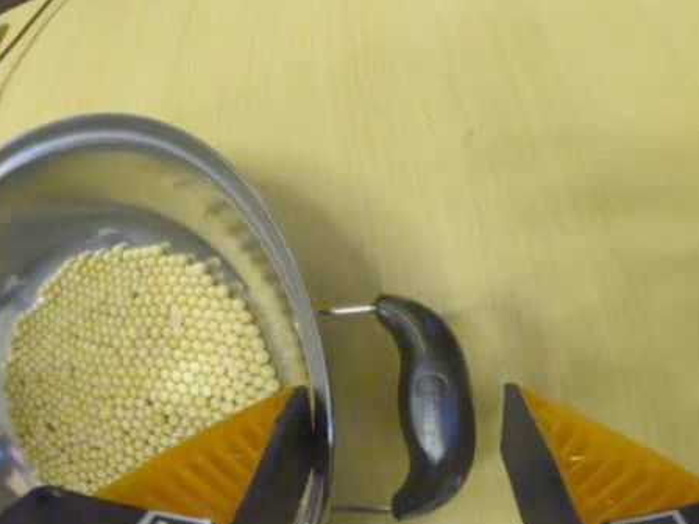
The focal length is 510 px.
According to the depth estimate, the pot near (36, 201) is 23 cm from the camera.
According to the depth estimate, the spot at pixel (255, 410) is 14 cm from the camera.
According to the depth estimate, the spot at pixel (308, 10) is 32 cm from the camera.
